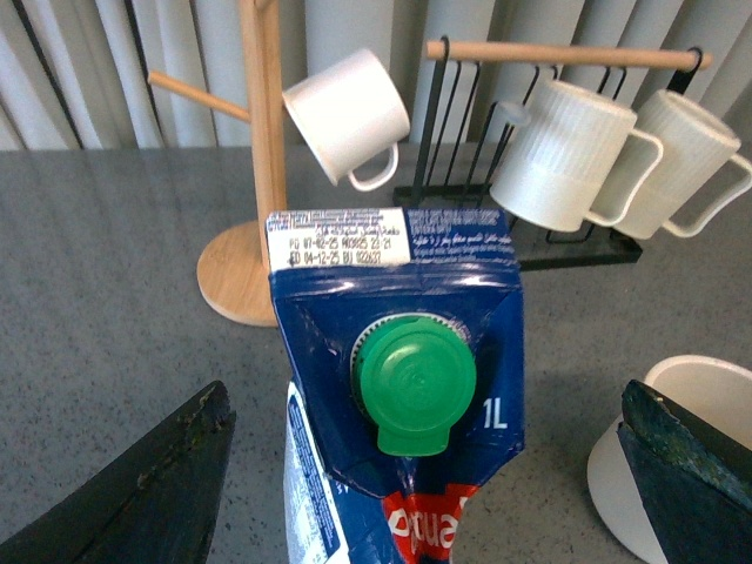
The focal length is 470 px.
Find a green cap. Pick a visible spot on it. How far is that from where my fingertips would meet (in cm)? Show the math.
Where the fingertips would meet: at (417, 388), depth ≈ 10.2 cm
Green cap: at (414, 381), depth ≈ 11.1 cm
Ahead = object depth - fingertip depth = 11.1 - 10.2 = 0.9 cm
Right of the fingertips ≈ 0.0 cm
Down from the fingertips ≈ 0.0 cm
Distance = sqrt(ahead^2 + right^2 + down^2) = sqrt(0.9^2 + 0.0^2 + 0.0^2) = 0.9 cm
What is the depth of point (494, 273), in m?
0.123
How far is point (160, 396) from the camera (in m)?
0.307
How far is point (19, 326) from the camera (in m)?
0.338
